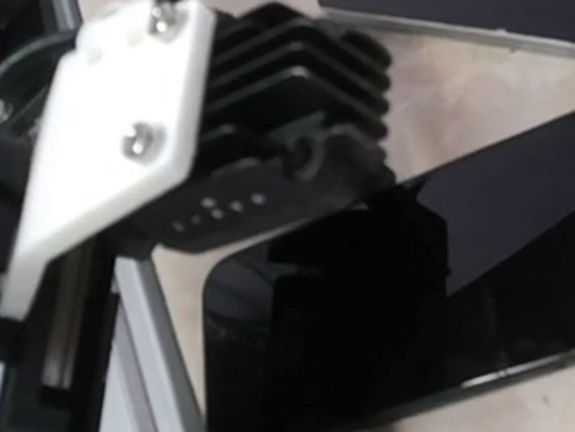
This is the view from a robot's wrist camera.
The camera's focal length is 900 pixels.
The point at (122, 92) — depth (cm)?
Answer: about 16 cm
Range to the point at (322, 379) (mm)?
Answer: about 260 mm
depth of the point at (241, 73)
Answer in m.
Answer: about 0.15 m
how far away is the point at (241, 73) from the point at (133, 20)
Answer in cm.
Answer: about 3 cm
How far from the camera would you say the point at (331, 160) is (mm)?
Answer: about 142 mm
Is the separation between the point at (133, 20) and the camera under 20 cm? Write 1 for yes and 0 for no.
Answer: 1
